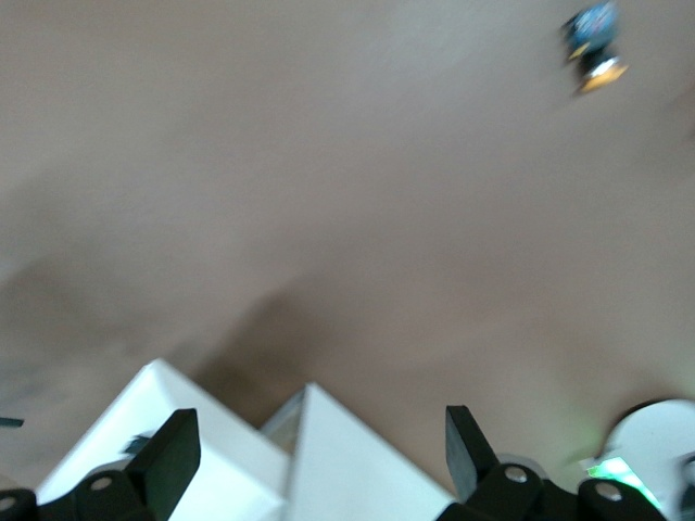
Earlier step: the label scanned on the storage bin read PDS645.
(1) How far are the spot at pixel column 303, row 488 and the spot @ column 315, row 455 from each other, in m?
Solution: 0.062m
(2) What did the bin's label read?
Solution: PDS645
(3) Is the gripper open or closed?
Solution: Open
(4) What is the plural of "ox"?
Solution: Oxen
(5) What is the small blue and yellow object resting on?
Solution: The greyish-brown surface
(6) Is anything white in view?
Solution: Yes
